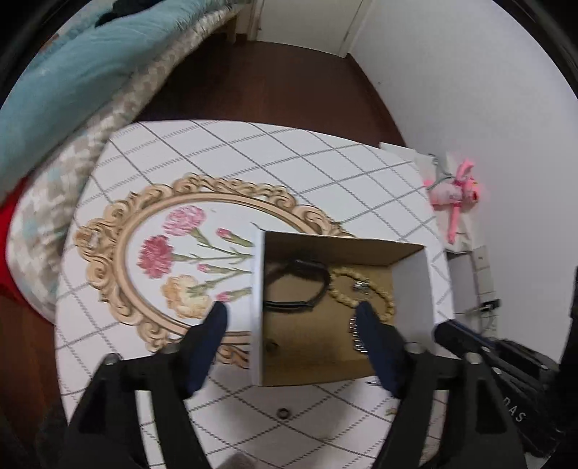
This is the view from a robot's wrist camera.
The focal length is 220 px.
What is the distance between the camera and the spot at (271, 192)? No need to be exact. 0.27 metres
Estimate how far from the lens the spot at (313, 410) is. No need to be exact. 0.19 metres
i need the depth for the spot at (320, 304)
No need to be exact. 0.24 metres
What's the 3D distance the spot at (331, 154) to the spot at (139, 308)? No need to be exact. 0.33 metres
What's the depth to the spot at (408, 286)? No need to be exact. 0.23 metres
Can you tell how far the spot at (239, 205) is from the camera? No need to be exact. 0.26 metres
